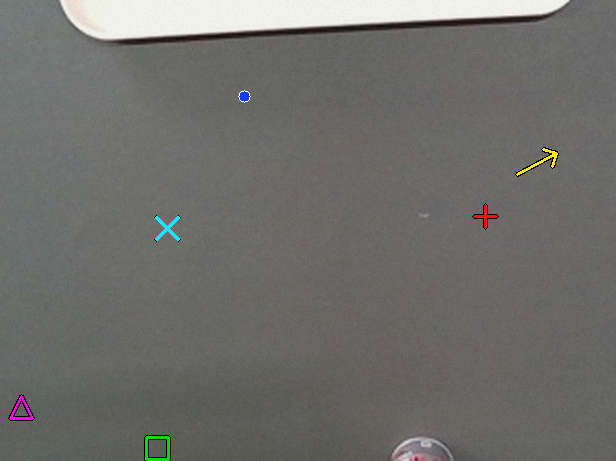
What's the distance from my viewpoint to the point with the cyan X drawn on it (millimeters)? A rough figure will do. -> About 627 millimetres
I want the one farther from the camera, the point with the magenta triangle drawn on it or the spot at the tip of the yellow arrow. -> The point with the magenta triangle drawn on it
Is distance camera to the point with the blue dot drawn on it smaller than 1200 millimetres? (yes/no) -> Yes
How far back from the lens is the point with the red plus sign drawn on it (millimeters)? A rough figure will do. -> About 588 millimetres
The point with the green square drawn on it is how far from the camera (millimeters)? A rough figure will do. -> About 658 millimetres
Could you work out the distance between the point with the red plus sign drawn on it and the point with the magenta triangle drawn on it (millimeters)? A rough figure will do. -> About 404 millimetres
